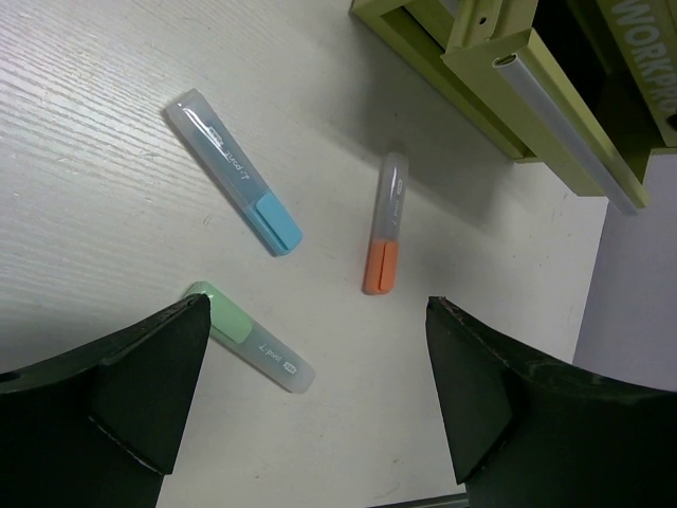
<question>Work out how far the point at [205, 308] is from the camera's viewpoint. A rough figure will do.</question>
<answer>15 centimetres</answer>
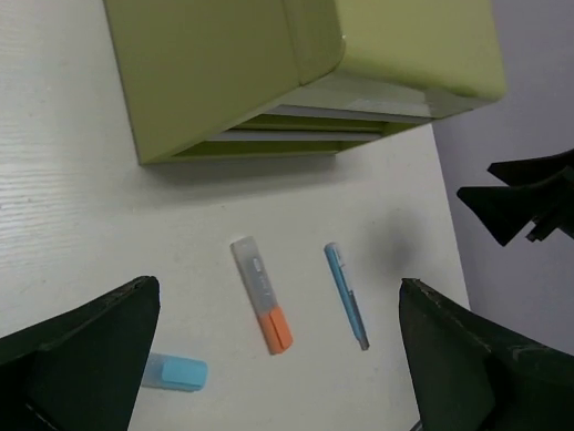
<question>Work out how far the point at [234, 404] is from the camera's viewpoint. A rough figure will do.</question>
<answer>38 centimetres</answer>
